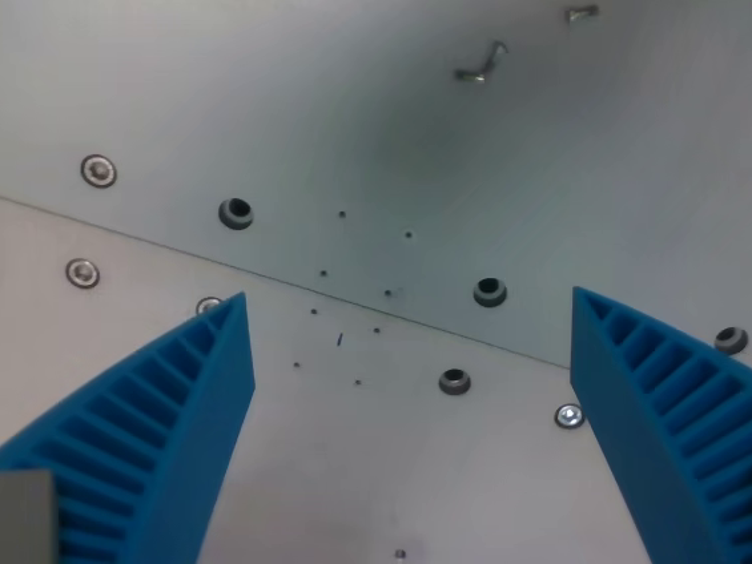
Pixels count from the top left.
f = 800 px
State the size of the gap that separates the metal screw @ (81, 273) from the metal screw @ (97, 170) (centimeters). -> 4.3 cm
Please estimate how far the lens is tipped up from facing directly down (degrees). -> 26°
